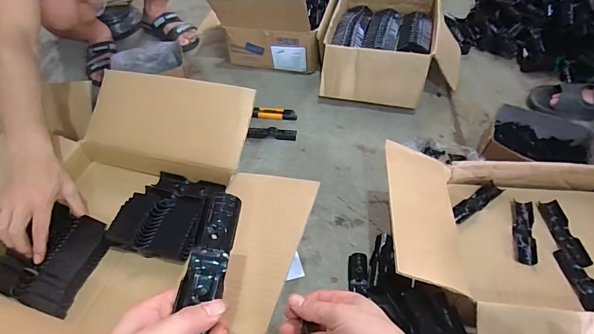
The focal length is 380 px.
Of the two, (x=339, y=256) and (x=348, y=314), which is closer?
(x=348, y=314)

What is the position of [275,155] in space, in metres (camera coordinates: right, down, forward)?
(-0.057, -0.028, 0.951)

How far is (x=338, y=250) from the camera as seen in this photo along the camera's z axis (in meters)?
0.794

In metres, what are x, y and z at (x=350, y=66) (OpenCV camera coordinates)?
(0.139, -0.267, 1.014)

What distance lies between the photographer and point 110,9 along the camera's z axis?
1284mm

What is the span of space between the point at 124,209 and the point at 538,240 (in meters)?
0.718

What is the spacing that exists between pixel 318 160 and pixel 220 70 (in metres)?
0.498

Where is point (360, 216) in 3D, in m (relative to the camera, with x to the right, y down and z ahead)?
(0.138, 0.110, 0.845)

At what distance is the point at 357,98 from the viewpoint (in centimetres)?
104.6

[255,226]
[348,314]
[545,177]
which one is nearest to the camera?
[348,314]

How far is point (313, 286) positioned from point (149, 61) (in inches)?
30.50

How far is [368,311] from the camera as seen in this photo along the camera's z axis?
1.161 feet

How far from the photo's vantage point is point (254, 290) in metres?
0.434

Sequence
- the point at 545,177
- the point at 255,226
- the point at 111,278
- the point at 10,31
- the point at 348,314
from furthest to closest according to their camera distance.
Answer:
the point at 545,177 → the point at 10,31 → the point at 111,278 → the point at 255,226 → the point at 348,314

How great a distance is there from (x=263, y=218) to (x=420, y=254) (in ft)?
0.833

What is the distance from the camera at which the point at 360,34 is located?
1.148 meters

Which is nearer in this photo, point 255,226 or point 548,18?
point 255,226

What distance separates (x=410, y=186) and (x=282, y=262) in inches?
11.84

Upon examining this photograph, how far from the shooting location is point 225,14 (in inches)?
40.49

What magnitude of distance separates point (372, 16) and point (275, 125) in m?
0.503

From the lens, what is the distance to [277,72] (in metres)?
1.177

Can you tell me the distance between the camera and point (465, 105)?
1072 mm

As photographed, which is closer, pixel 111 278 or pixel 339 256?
pixel 111 278
